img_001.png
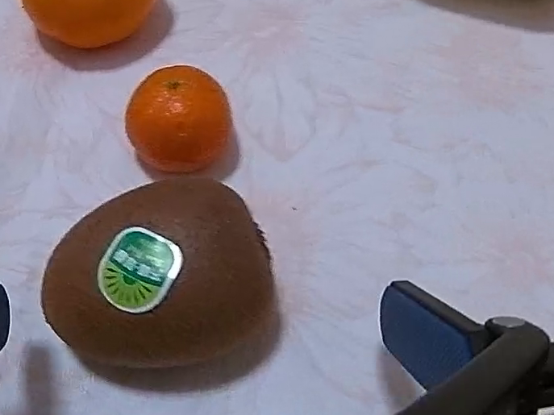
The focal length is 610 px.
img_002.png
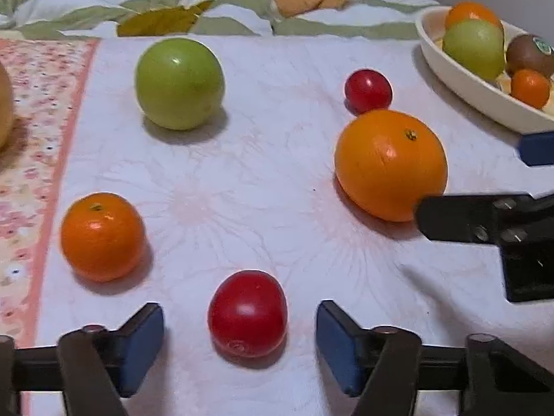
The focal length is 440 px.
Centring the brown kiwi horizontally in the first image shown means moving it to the right.
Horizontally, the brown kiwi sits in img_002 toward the right.
